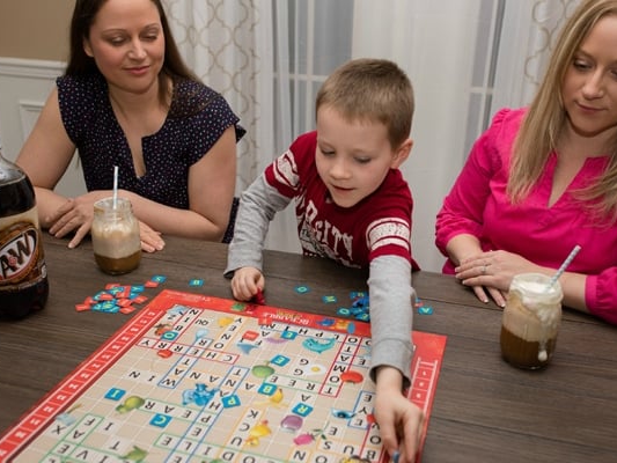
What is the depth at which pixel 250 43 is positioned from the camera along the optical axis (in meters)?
2.45

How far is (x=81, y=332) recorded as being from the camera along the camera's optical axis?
1.06m

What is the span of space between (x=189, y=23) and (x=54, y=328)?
5.58ft

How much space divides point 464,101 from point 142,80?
1.19 m

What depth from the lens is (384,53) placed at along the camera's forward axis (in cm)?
231

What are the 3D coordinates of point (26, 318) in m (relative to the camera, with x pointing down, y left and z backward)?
(0.15, 0.49, -1.10)

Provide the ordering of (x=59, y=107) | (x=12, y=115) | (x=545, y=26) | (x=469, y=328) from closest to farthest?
1. (x=469, y=328)
2. (x=59, y=107)
3. (x=545, y=26)
4. (x=12, y=115)

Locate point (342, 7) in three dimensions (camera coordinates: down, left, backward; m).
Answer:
(-0.83, -0.12, -2.34)

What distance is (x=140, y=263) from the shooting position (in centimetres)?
131

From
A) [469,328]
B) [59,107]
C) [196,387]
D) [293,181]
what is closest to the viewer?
[196,387]

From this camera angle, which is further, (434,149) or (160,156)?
(434,149)

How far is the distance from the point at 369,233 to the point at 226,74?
1.48 metres

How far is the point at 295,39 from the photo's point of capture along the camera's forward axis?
241cm

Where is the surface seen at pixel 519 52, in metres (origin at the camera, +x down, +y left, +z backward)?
(-0.61, -0.72, -2.16)

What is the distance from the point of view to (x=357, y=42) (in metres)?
2.32

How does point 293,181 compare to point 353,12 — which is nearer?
point 293,181

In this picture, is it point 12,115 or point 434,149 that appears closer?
point 434,149

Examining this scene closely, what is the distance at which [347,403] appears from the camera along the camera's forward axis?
900 mm

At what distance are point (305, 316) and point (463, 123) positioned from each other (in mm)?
1444

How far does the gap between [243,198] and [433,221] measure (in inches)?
49.1

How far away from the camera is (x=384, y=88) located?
1.13 m

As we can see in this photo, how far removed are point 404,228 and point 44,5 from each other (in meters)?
2.21

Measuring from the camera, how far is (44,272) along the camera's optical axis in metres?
1.11
